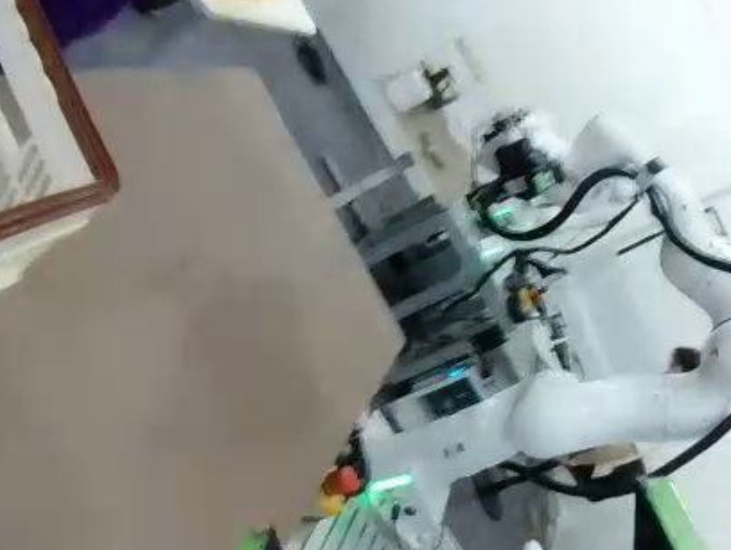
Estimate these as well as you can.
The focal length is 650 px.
Taking depth into account, the surface at x=656, y=56 and the surface at x=406, y=527 are three hundred eighteen centimetres apart.
The surface at x=33, y=322 sits fifty-seven centimetres from the camera.
The camera is separated from the surface at x=523, y=22 by three hundred thirty-nine centimetres.
From where the picture was taken, the surface at x=656, y=56 is about three hundred twenty-six centimetres away.
